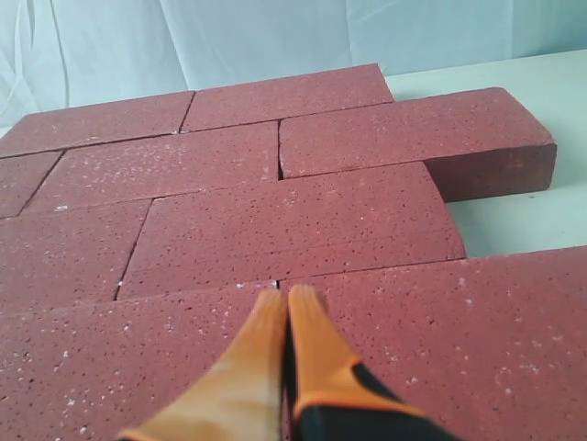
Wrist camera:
Operator: Sideways distance, fingertips to the red bricks seen at (294, 226)?
Robot: right: 5 millimetres
Operator: From the fingertips, how far forward (along the gripper axis) is the red bricks seen at (294, 226)?
Robot: approx. 214 millimetres
